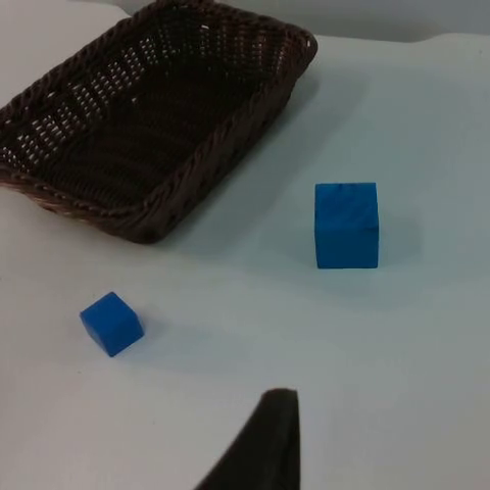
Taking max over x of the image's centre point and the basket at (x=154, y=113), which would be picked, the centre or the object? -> the centre
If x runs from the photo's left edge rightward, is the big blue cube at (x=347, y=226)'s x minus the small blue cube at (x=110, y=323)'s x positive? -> yes
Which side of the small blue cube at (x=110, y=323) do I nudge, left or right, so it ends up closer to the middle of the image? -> left
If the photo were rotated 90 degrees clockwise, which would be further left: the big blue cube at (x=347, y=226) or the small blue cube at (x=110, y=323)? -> the small blue cube
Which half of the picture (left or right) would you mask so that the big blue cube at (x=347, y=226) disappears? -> right
